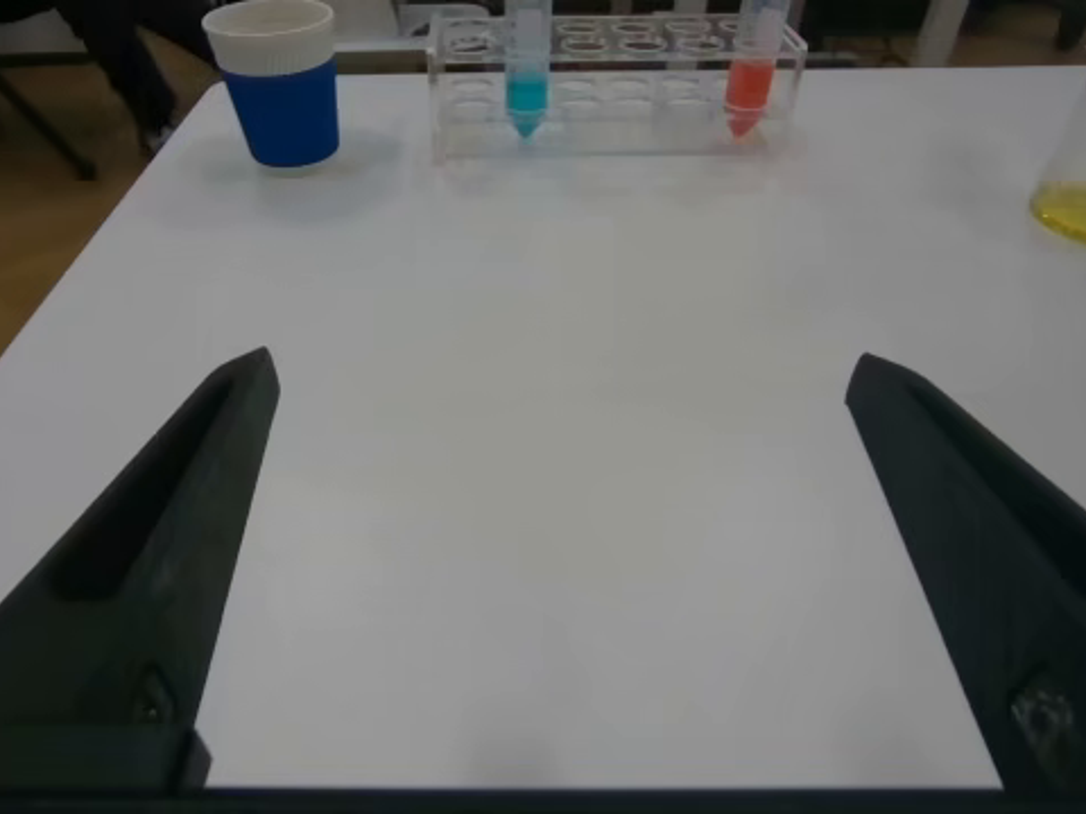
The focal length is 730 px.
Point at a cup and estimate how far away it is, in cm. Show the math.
Pixel: (270, 35)
Opposite edges: (227, 86), (333, 82)
Apparent size = sqrt((333 - 227)**2 + (86 - 82)**2) = 106 px
True size ~ 6.4 cm
Distance = focal length * true size / apparent size = 730 * 6.4 / 106 = 44.1 cm
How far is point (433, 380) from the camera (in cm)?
34.0
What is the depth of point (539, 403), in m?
0.328
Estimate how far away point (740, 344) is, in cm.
35.6
